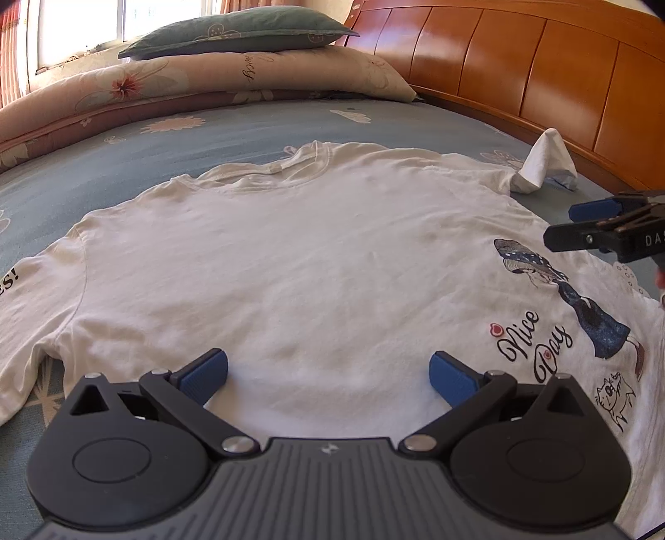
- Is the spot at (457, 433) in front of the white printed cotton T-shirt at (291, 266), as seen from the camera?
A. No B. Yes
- B
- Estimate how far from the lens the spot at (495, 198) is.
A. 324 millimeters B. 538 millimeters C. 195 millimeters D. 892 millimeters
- A
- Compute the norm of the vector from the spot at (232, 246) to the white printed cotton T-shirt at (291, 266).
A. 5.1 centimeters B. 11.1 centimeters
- A
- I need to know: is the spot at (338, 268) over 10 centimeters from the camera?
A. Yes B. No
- A
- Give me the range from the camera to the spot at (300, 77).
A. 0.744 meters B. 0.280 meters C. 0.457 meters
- A
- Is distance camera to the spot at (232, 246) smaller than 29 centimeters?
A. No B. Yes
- B
